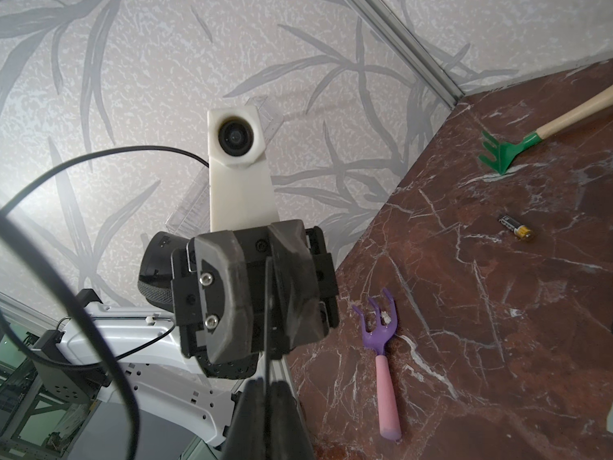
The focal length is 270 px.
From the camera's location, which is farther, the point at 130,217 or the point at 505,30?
the point at 130,217

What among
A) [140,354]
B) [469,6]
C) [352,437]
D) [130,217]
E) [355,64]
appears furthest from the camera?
[355,64]

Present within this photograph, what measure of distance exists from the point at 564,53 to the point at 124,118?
0.838m

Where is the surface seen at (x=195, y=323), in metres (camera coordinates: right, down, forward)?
(-0.070, 0.054, 0.161)

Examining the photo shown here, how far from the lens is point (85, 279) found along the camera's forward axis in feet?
2.038

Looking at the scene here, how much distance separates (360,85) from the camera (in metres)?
0.698

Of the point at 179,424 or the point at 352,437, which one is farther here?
the point at 352,437

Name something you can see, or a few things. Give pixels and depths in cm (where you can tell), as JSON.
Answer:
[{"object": "thin dark strip", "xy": [268, 309]}, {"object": "green rake", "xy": [543, 128], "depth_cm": 45.4}]

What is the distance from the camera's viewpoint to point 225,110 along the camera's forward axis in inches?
6.35

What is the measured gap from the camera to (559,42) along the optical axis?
20.52 inches

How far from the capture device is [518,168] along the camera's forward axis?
0.473 meters

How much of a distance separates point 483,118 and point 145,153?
721 millimetres

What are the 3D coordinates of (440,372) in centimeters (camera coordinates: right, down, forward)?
(17.0, 17.4, 38.6)

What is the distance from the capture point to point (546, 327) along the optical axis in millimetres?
332

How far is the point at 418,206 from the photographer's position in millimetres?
604

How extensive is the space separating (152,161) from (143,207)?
10.8cm

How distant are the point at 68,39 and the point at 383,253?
78.6 centimetres

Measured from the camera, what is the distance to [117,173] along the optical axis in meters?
0.592
